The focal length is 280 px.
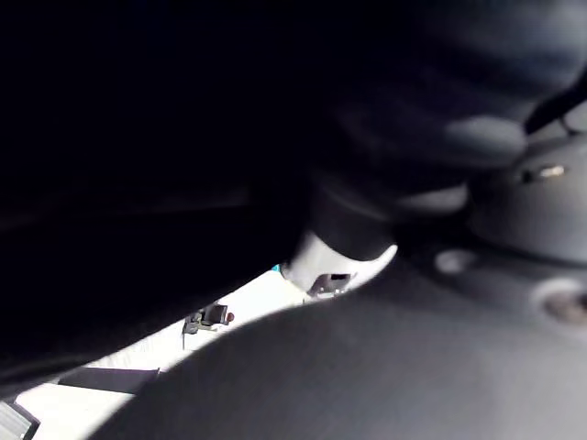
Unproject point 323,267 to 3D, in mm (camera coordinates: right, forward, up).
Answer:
(7, 88, -12)

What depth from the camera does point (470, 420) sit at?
4.8 cm

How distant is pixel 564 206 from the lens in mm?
49

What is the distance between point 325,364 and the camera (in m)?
0.085

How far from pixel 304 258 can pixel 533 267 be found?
0.056 metres

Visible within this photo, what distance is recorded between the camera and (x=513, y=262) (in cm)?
5.0

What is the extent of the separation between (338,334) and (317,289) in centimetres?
1.6

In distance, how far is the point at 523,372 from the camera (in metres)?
0.038

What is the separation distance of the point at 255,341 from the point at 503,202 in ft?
0.271

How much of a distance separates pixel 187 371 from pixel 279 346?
3.2cm

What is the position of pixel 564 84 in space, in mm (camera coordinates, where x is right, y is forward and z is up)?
(48, 50, 27)

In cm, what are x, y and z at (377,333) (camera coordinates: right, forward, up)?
(1.2, 4.5, -1.7)

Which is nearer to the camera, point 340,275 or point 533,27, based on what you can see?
point 533,27

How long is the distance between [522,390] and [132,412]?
0.106m

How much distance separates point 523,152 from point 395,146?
0.034 metres

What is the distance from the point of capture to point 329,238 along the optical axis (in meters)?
0.079

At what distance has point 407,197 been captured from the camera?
5.6 cm

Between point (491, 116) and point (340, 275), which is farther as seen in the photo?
point (340, 275)

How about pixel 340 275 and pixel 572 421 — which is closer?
pixel 572 421

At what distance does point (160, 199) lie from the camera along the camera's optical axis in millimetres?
68

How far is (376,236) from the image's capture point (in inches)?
2.72
